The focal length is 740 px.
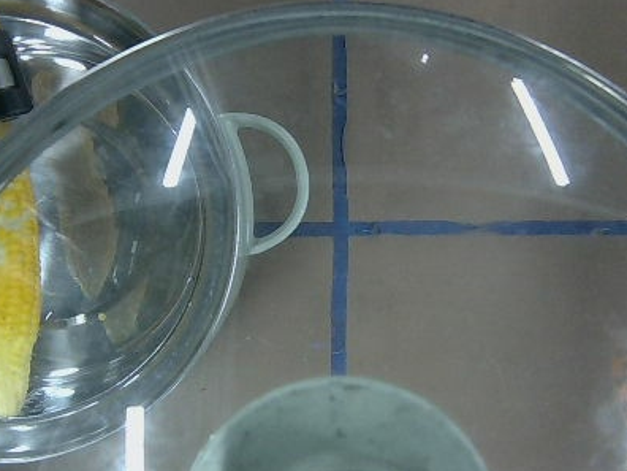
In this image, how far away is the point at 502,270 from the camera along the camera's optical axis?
50.5 cm

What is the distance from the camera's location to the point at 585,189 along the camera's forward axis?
0.506 metres

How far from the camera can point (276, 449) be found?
0.154m

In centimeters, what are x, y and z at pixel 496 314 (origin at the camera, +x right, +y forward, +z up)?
(12.5, 50.6, -5.4)

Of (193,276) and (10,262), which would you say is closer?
(10,262)

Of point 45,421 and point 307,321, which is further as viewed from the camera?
point 307,321

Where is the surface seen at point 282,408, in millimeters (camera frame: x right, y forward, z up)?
(-7, 158, -37)

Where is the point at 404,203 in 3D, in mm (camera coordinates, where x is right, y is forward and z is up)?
(61, 498, 21)

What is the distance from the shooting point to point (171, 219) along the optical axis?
0.384 meters

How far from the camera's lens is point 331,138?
492 mm

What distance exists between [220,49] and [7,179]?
65 millimetres

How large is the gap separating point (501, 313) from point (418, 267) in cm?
6.5

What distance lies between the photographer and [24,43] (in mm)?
378

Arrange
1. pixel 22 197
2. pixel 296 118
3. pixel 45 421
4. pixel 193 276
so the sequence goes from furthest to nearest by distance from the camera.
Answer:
pixel 296 118 → pixel 193 276 → pixel 45 421 → pixel 22 197

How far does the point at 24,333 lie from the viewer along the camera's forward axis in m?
0.340

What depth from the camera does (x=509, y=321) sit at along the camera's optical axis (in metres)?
0.507

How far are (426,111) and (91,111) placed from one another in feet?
1.097

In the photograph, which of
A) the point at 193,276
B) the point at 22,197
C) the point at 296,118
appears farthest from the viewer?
the point at 296,118

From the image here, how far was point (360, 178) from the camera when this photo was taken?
0.495 metres

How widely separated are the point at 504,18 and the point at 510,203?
0.122 meters

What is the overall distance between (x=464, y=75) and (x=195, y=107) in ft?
0.704

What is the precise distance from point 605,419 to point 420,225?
0.620ft

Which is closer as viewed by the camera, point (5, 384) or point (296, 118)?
point (5, 384)
